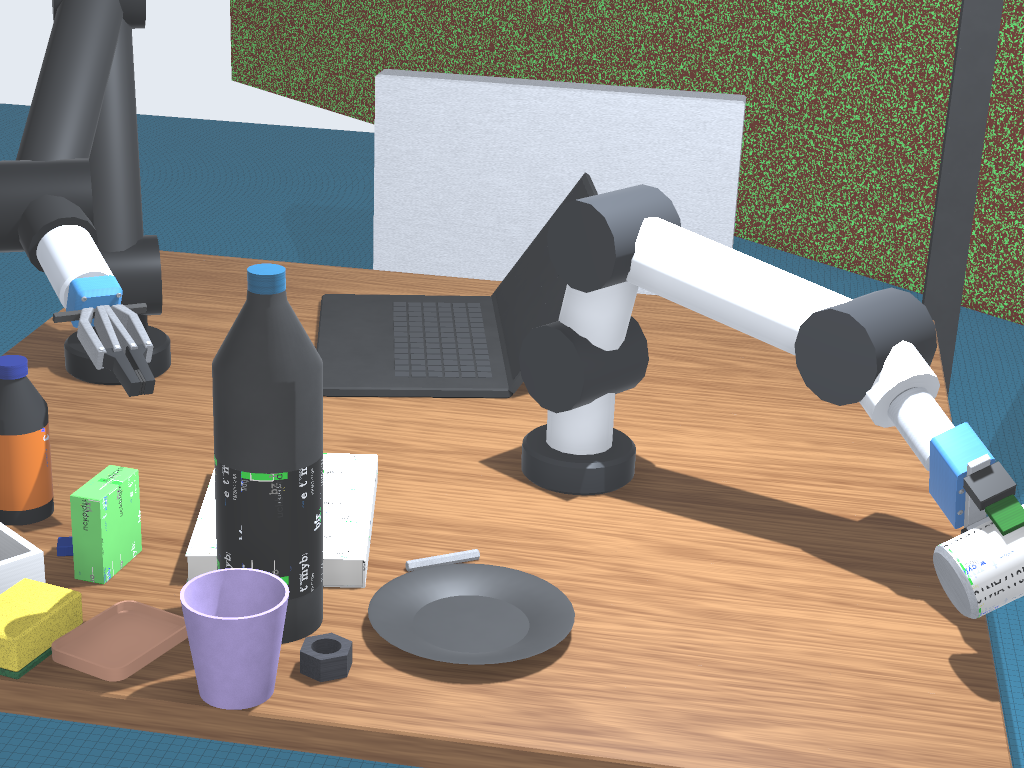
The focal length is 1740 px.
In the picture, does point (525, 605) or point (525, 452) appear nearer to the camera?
point (525, 605)

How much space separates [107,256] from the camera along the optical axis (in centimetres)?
192.7

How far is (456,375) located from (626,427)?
0.713 feet

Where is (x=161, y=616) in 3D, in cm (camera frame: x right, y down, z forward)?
(-29.5, 19.5, 146.0)

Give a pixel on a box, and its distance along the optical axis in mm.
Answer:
[106, 524], 1508 mm

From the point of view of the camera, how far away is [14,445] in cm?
159.1

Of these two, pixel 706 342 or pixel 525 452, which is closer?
pixel 525 452

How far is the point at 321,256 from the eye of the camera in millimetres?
4685

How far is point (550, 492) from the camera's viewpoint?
1.735 m

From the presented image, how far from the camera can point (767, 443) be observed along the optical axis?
1873 millimetres

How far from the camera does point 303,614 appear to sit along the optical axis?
4.721 feet

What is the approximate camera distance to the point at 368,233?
4904 millimetres

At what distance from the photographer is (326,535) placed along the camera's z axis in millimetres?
1564

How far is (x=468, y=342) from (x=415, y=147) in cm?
130.5

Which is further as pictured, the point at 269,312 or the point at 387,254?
the point at 387,254

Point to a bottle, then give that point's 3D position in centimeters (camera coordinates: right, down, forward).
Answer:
(271, 448), at (-19.0, 5.1, 137.1)

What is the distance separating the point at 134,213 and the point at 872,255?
120.89 inches

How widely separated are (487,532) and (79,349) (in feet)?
1.931

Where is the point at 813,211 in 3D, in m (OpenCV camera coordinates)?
(0.832, -0.476, 4.791)
